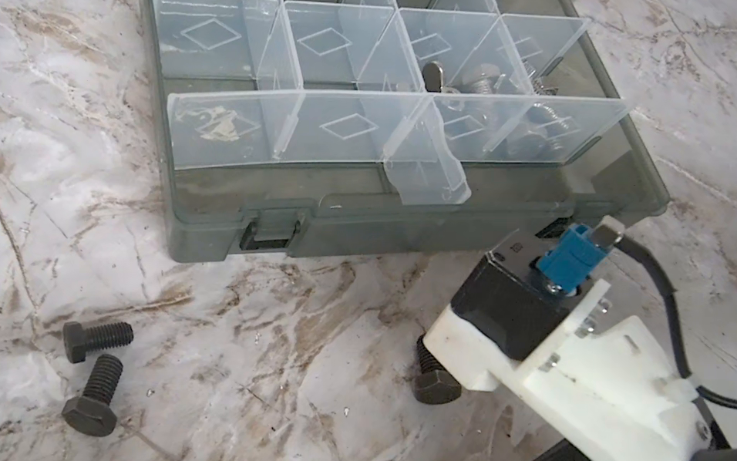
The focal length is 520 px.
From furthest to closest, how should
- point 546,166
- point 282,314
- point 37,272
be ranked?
point 546,166
point 282,314
point 37,272

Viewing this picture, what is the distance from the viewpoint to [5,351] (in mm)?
207

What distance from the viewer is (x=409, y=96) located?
313 millimetres

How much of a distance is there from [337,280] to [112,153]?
0.148 metres

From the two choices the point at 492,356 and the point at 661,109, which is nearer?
the point at 492,356

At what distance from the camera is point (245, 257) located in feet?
0.949

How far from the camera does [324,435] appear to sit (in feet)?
0.850

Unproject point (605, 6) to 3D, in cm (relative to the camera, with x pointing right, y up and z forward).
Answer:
(18.9, 17.4, 56.4)

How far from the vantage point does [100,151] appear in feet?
0.922

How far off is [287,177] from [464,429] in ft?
0.554

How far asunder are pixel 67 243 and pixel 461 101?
0.756 feet

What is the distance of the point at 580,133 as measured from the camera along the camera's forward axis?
0.401 m

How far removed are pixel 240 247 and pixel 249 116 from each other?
6.5 centimetres

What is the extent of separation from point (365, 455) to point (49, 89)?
0.267m

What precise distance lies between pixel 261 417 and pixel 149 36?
0.199 m

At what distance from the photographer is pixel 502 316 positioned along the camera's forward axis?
19.4 centimetres

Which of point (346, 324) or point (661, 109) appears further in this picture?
point (661, 109)

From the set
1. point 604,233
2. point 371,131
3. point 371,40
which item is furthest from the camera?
point 371,40

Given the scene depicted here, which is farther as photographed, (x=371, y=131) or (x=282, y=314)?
(x=371, y=131)

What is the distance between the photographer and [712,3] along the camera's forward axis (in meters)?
0.633

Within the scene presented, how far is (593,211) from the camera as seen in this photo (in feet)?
1.157

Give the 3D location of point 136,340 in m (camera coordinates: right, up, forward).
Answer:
(-0.115, -0.051, 0.238)

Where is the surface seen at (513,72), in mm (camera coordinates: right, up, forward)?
(80, 86, 373)
